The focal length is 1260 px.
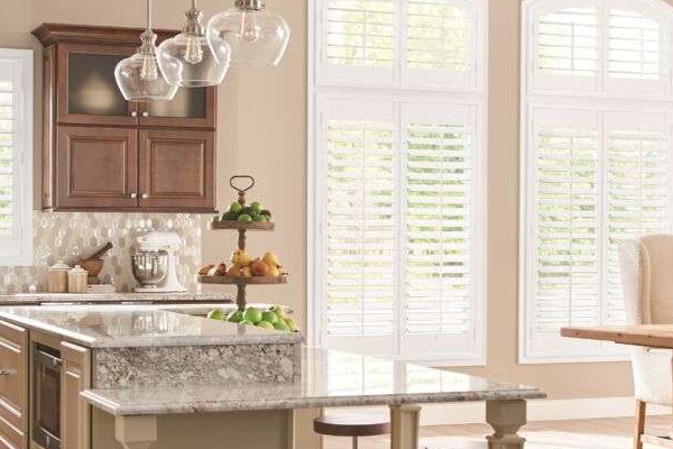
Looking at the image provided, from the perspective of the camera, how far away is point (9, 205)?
7088 millimetres

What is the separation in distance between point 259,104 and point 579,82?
2210 millimetres

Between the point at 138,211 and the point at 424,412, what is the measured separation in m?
2.29

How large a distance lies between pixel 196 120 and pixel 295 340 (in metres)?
3.59

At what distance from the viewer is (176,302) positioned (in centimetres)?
692

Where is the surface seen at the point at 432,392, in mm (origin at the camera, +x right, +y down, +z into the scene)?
(261, 456, 3433)

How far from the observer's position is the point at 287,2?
7.69m

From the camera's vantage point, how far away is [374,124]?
7.90 m

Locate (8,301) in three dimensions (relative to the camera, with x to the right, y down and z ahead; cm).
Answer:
(-170, 40, 652)

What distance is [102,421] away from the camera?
3702mm

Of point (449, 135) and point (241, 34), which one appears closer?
point (241, 34)

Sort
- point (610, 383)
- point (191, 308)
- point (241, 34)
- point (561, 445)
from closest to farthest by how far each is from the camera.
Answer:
1. point (241, 34)
2. point (191, 308)
3. point (561, 445)
4. point (610, 383)

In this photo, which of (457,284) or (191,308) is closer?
(191,308)

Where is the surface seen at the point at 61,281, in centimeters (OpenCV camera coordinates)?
(-152, 31, 697)

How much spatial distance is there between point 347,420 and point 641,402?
2663 millimetres

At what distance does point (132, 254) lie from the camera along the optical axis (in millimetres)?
7280

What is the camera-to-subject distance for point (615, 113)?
8.48 metres

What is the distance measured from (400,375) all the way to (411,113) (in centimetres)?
432

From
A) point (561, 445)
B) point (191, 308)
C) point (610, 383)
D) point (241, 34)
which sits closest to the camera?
point (241, 34)

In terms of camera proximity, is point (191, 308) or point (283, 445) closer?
point (283, 445)

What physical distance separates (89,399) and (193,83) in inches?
40.4

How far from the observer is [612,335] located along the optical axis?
5.96m

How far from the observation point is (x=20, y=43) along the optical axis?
23.4 ft
